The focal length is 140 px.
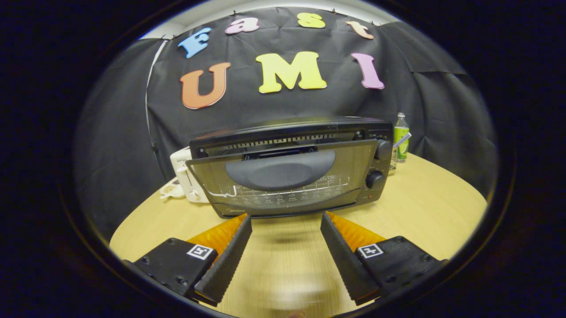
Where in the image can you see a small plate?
(170,189)

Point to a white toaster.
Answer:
[188,179]

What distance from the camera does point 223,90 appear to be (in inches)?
22.98

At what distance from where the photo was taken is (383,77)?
0.56 m

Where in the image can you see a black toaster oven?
(292, 165)

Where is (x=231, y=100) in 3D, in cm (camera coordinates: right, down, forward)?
(-26.2, -36.1, 60.0)

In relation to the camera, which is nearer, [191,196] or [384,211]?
[384,211]

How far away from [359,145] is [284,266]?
205 millimetres

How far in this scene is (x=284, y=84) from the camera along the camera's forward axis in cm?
59.6

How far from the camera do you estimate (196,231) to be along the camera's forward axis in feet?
0.72

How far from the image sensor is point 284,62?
567 mm

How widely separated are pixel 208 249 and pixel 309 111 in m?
0.68

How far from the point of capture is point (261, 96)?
23.92 inches

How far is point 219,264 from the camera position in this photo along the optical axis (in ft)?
0.20

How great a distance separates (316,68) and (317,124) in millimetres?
661

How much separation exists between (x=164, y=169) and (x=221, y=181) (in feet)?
2.64

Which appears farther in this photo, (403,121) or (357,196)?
(403,121)

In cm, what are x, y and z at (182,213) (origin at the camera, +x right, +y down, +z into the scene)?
(-26.0, 14.2, 27.6)

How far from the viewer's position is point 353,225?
11.0cm

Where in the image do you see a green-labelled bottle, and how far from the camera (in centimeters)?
(399, 134), 38.8 centimeters

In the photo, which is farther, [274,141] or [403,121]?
[403,121]
